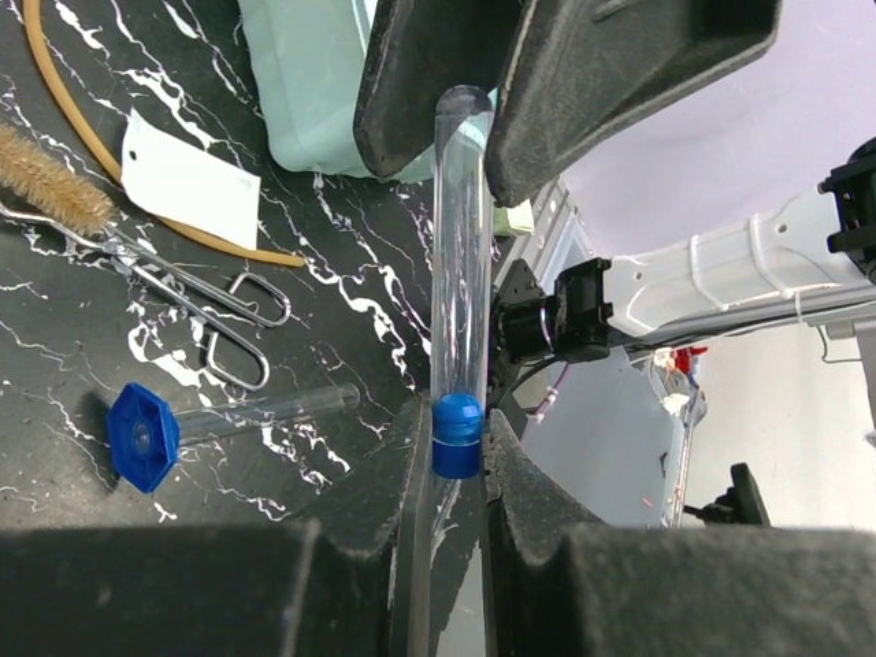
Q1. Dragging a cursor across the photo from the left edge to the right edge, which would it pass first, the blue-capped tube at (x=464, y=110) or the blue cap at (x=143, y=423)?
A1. The blue cap

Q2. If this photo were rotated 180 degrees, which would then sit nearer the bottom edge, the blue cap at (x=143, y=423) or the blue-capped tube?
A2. The blue-capped tube

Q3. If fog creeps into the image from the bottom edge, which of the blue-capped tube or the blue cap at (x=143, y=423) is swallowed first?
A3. The blue cap

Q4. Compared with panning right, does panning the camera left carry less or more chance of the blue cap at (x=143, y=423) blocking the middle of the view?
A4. More

